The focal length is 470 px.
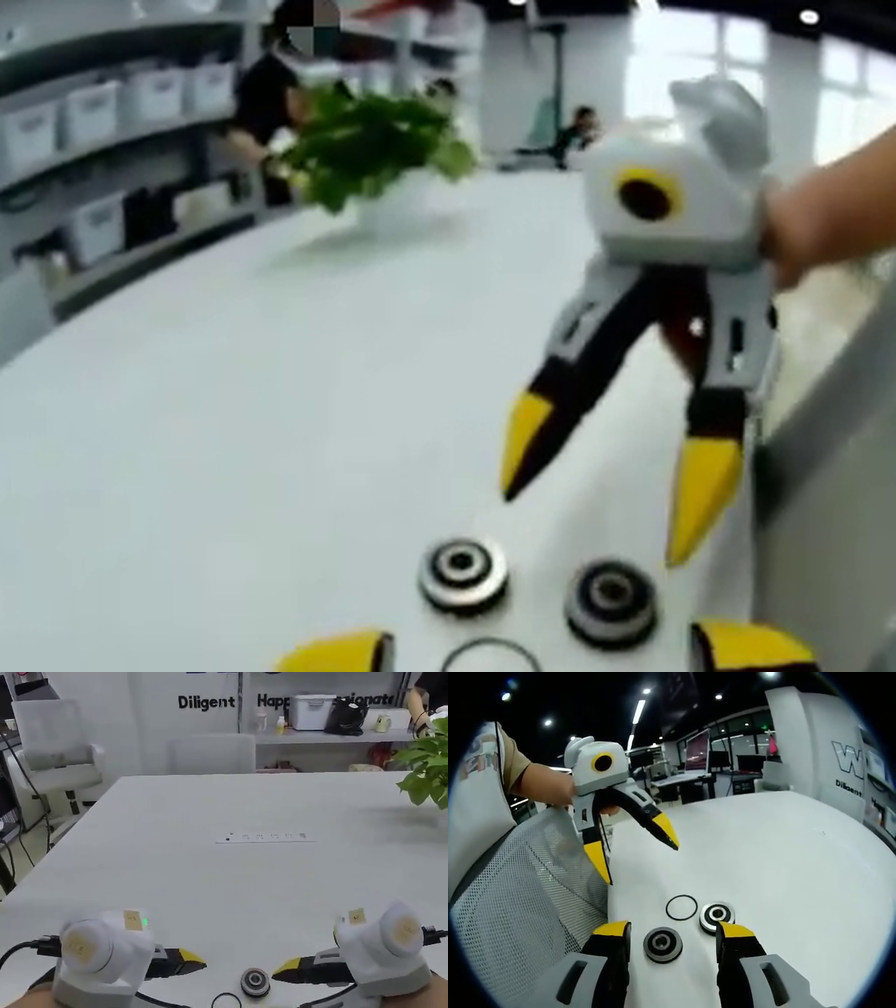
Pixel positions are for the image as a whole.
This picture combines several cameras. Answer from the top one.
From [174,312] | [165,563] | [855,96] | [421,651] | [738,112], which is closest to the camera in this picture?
[738,112]

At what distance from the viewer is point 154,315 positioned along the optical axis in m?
0.688

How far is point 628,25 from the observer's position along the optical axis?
3.701 metres

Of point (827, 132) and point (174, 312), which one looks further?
point (827, 132)

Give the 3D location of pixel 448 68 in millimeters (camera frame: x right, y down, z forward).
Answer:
(-97, -2387, 3721)

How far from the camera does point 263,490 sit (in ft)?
0.953

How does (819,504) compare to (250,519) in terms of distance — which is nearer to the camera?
(819,504)

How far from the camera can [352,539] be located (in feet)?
0.809

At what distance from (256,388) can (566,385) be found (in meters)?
0.317

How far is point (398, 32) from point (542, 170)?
2.023 meters

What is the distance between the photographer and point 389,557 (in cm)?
23.2

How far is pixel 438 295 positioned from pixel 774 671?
542 mm

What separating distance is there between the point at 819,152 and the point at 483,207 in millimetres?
4284

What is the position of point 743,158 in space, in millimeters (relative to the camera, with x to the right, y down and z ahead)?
(117, -80, 159)

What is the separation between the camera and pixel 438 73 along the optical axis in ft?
11.971

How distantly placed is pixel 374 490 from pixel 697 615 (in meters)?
0.200

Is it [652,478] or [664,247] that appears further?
[652,478]

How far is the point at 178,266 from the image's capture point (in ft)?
3.276

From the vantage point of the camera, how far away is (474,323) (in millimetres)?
492

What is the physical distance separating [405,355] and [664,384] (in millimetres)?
234

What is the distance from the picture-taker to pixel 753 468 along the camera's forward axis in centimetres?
27.5

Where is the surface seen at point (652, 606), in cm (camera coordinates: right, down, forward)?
(8.7, 11.7, 16.7)

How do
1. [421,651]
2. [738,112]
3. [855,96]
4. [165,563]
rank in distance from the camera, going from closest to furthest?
[738,112] < [421,651] < [165,563] < [855,96]
